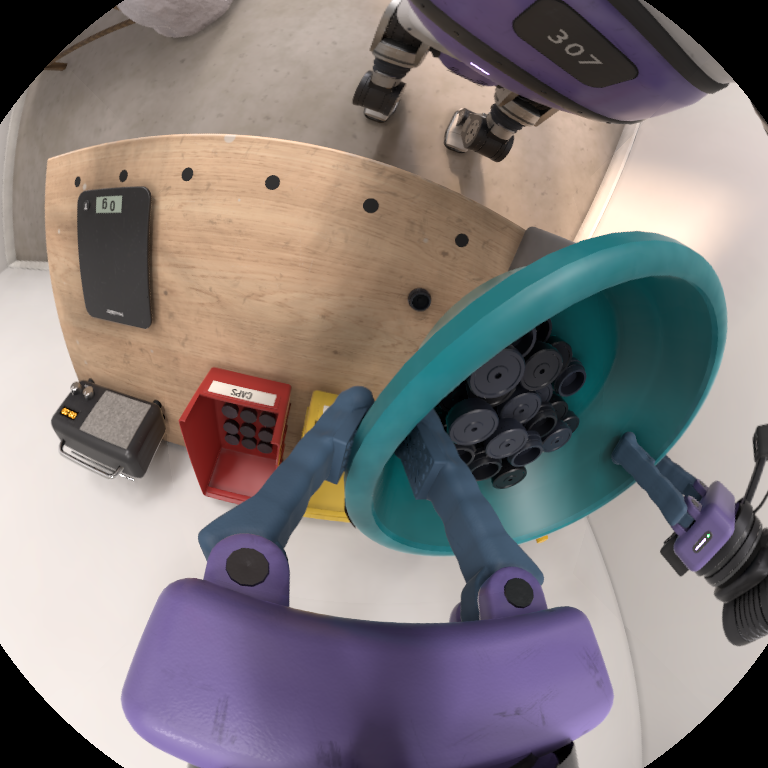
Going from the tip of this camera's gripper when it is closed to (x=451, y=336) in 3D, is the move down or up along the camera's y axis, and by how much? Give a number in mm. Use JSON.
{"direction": "up", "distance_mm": 29}

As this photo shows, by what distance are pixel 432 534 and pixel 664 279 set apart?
22.3cm

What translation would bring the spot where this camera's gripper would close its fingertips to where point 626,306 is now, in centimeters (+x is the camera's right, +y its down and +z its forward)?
(16.7, -7.1, 0.1)

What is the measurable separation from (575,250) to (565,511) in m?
0.25

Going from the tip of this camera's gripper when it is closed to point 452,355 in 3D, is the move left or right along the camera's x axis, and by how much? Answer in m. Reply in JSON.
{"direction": "right", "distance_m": 0.017}

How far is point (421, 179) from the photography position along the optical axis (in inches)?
10.18

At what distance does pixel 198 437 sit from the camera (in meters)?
0.39

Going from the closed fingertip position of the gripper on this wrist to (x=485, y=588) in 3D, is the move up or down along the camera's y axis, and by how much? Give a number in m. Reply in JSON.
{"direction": "down", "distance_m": 0.034}

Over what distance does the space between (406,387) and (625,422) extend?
23.8 cm

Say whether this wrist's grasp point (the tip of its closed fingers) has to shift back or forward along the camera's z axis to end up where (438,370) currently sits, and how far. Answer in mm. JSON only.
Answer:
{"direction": "back", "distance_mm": 63}

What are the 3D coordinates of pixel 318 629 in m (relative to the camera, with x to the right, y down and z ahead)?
(-0.010, 0.037, 0.029)

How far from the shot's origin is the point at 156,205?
225mm

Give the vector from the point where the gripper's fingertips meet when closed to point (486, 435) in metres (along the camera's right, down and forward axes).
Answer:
(0.063, 0.015, 0.028)

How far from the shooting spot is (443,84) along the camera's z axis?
0.63 m

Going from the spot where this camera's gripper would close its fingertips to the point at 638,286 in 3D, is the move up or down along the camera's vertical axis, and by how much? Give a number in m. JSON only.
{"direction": "up", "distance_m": 0.072}

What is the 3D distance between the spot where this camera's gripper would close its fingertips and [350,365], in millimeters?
297

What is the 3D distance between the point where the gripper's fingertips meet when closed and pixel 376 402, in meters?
0.05

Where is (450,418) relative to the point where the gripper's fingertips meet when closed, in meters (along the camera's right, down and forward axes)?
(0.038, 0.003, 0.023)

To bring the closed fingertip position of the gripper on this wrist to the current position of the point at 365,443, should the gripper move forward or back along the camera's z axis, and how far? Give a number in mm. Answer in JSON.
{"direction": "back", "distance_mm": 44}

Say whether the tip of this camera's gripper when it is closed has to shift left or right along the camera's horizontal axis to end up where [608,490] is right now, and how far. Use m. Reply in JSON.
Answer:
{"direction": "right", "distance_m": 0.210}
